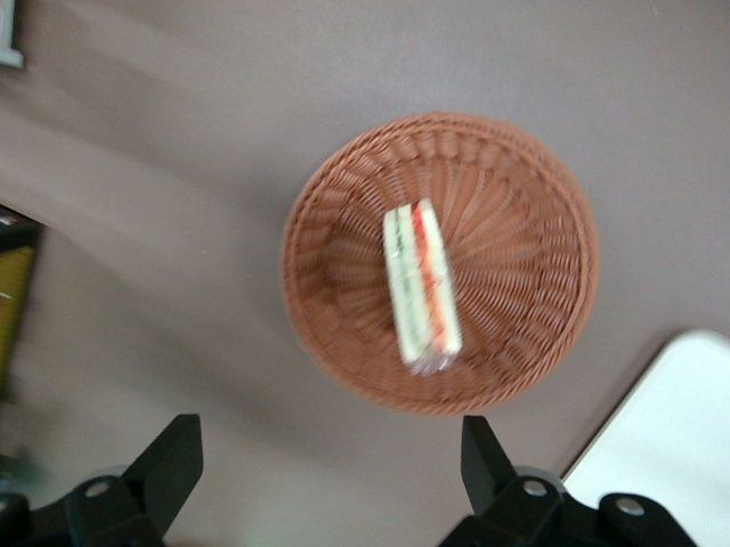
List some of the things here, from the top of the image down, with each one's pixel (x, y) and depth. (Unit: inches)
- black and yellow box: [19, 235], 17.7 in
- brown wicker basket: [520, 236], 17.3 in
- white plastic object: [422, 298], 14.7 in
- white plastic object: [666, 442], 19.9 in

